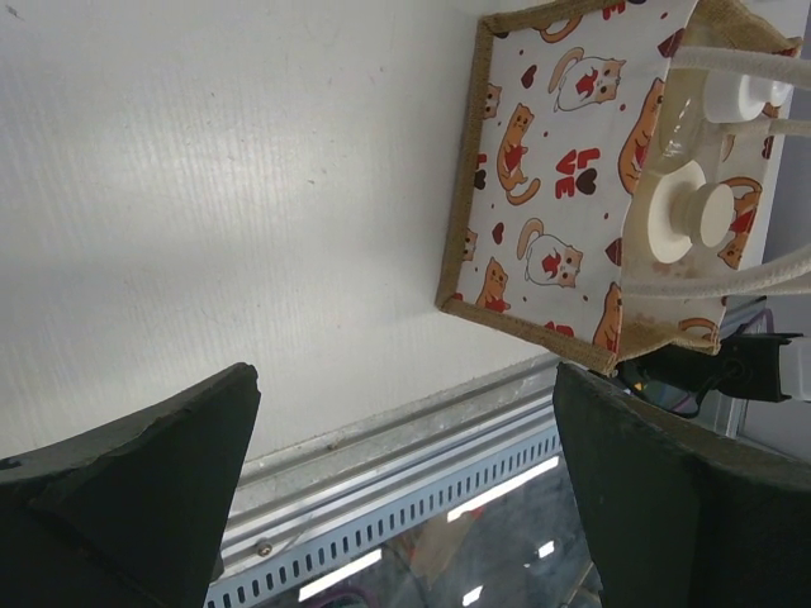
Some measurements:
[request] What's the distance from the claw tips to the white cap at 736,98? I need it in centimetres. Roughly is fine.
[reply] The gap from the gripper tips to the white cap at 736,98 is around 22 cm.
